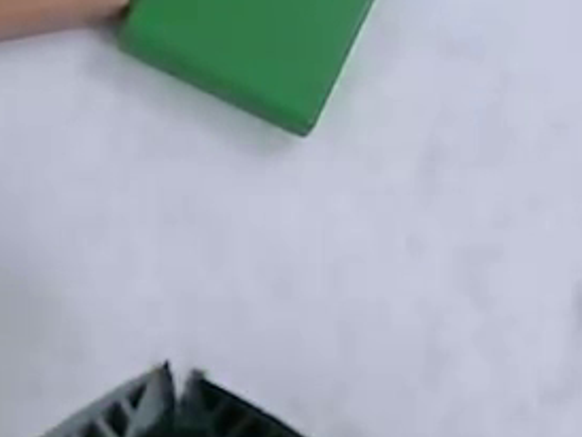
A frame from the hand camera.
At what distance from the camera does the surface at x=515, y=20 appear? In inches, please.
7.0 in
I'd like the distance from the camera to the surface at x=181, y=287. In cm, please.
16.2 cm
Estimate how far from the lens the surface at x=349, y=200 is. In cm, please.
16.8 cm
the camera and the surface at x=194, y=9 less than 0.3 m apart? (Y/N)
Y
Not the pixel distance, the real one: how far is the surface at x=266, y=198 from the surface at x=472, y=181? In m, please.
0.037 m
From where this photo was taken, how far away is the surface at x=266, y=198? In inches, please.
6.5 in
